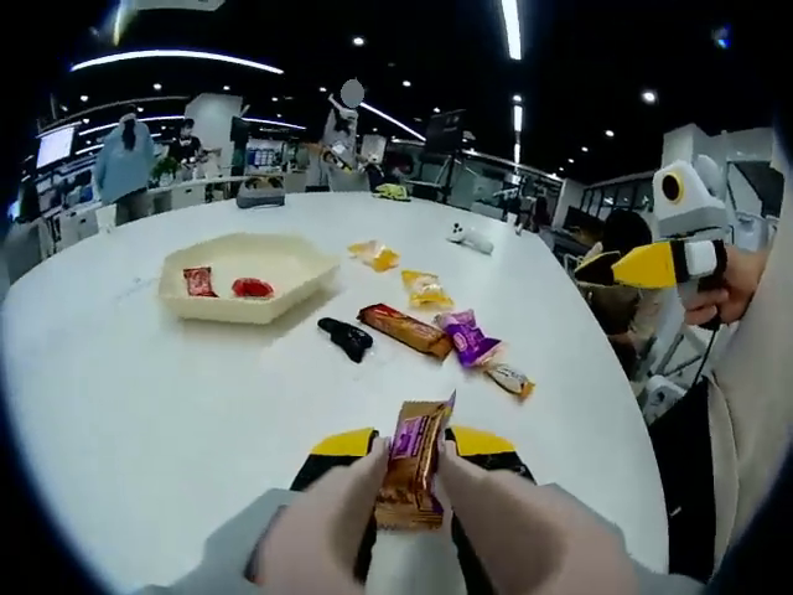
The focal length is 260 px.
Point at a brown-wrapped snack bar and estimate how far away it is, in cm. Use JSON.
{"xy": [428, 340], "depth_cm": 21.5}
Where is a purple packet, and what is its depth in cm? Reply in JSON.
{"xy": [475, 347], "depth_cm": 21.3}
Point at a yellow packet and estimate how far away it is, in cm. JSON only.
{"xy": [428, 294], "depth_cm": 29.5}
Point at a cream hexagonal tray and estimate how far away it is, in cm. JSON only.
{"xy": [285, 260], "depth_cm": 32.5}
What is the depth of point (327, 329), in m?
0.211
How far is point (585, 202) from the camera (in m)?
4.784
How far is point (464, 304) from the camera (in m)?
0.323
